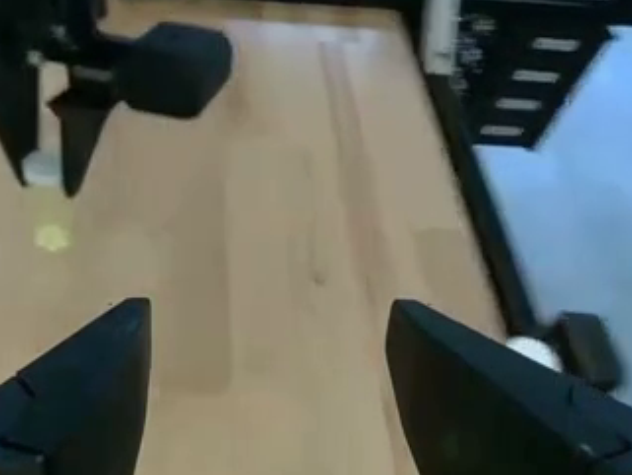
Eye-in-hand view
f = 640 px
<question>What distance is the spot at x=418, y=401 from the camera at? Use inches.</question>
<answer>It's 3.8 inches away.</answer>
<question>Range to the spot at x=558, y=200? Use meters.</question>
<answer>It's 1.824 meters away.</answer>
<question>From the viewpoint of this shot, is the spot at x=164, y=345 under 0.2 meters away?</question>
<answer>no</answer>
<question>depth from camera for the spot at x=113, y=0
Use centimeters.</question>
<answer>61.5 centimeters from the camera.</answer>
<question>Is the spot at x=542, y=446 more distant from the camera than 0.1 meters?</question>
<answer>no</answer>
